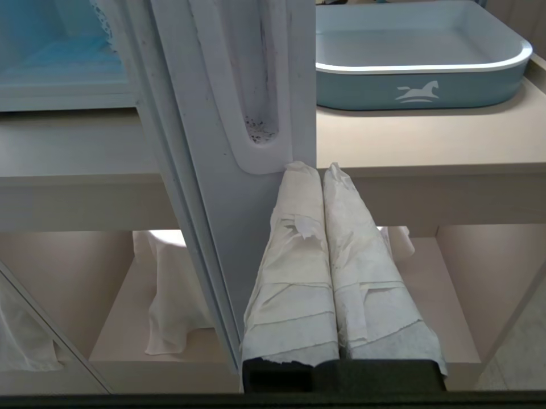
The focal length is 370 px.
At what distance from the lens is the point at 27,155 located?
1.569ft

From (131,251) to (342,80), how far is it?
0.742 meters

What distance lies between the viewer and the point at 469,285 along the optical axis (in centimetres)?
76.9

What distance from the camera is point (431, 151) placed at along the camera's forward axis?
42.3 centimetres

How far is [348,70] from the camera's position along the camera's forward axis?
476 mm

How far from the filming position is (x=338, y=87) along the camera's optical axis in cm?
49.1

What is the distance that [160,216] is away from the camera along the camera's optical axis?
476mm

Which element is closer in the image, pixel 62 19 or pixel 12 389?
pixel 62 19

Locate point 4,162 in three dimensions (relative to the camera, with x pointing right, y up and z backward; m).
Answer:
(-0.333, 0.053, -0.470)

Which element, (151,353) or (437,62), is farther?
(151,353)

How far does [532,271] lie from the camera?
1.828 ft

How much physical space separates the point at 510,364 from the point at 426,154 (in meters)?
1.052

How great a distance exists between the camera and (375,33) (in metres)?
0.725

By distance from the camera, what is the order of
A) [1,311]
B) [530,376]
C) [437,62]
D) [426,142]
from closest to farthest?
[426,142] → [437,62] → [1,311] → [530,376]

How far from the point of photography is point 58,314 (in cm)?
71.1

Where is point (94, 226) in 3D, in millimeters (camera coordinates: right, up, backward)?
(-237, -30, -498)

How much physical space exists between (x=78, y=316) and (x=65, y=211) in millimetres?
383

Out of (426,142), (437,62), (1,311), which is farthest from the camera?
(1,311)

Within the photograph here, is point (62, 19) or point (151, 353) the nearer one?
point (62, 19)

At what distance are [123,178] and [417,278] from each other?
713mm

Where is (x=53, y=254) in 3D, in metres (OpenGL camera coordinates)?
(-0.407, -0.093, -0.699)

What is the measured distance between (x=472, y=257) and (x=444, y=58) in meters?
0.404

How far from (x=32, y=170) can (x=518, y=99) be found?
63.9 centimetres
